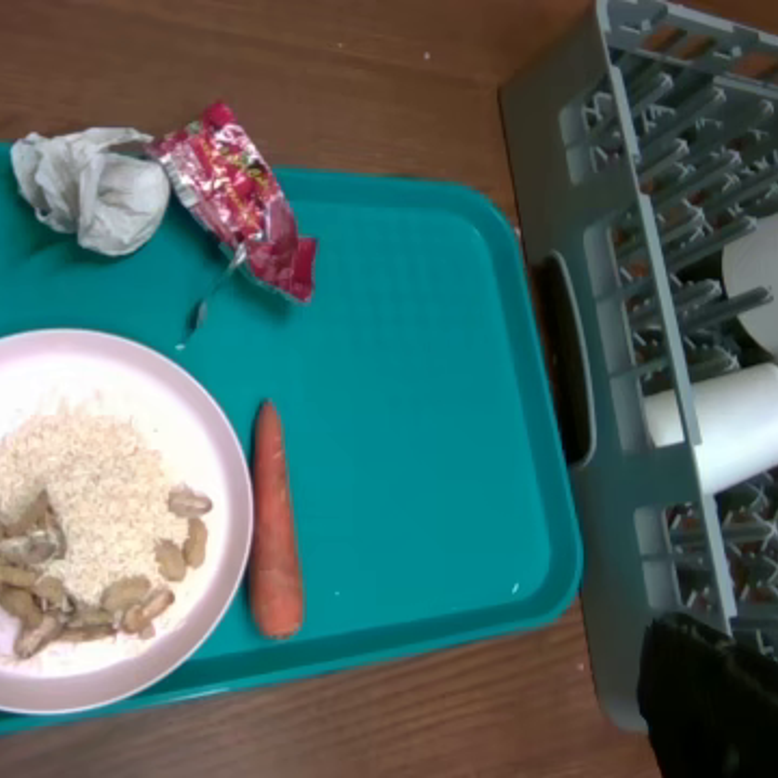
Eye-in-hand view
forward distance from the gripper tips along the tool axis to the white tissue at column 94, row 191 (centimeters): 30
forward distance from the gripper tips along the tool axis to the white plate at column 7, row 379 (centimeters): 25
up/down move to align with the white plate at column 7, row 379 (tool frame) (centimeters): down by 8
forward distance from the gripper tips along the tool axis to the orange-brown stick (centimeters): 22
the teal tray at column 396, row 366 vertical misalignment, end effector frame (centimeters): down by 12
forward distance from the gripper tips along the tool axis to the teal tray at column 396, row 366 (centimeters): 35
